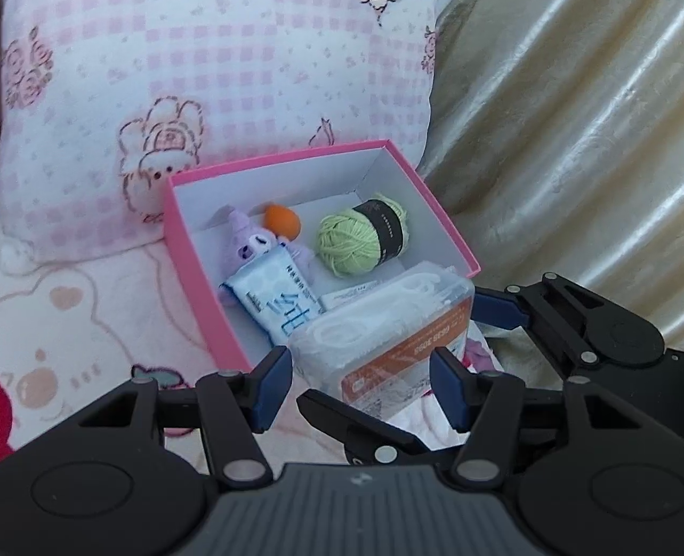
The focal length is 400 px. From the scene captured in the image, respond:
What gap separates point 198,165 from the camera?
1.289 ft

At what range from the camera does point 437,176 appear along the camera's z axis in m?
0.86

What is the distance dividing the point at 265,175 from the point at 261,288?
124mm

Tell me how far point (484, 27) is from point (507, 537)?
818mm

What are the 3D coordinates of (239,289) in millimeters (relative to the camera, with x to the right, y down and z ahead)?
(-98, 11, 373)

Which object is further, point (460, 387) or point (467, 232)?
point (467, 232)

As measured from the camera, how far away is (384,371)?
163mm

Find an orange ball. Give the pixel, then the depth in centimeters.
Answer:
(282, 220), 45.4 centimeters

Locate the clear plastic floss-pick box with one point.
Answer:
[387, 328]

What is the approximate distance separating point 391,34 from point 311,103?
0.515ft

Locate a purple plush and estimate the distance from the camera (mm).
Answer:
(249, 240), 417 mm

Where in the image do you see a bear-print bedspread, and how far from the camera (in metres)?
(62,317), 0.325 metres

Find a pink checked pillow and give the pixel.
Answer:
(195, 67)

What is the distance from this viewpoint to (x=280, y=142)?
1.468ft

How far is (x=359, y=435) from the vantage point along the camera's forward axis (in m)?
0.13

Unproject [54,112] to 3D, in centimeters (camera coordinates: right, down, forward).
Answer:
(-27.4, -15.2, 27.9)

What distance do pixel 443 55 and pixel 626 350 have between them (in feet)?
2.49

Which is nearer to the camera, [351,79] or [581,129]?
[351,79]

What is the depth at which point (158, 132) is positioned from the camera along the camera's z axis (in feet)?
1.15

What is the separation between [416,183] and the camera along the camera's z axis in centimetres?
47.2

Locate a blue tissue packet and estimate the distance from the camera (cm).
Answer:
(275, 296), 39.5 cm

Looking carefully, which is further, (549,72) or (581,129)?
(549,72)

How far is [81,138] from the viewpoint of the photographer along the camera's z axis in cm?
30.5
